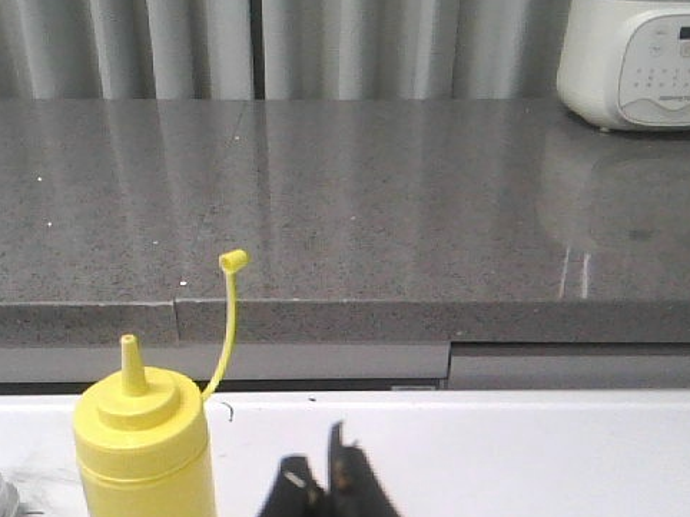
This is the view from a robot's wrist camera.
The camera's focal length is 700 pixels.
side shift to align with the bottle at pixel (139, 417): Left by 82 millimeters
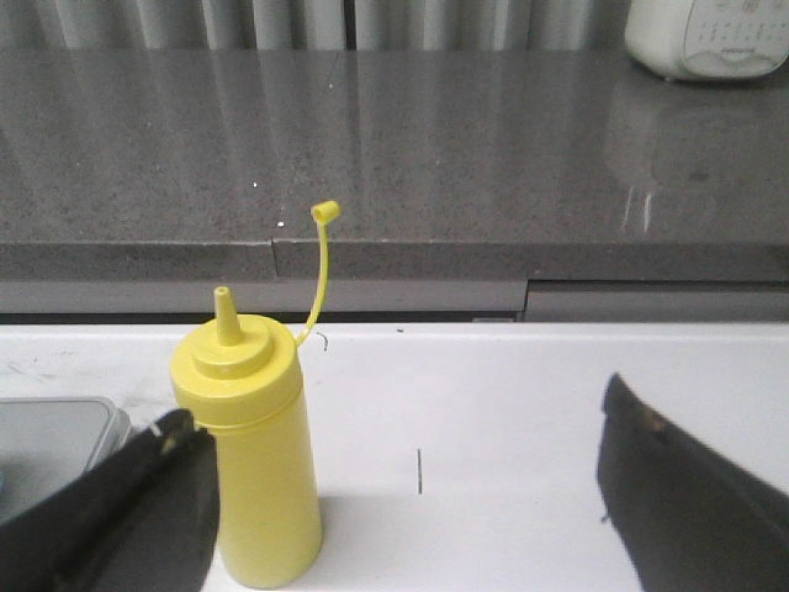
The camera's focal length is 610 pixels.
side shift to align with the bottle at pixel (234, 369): Left by 75 millimeters
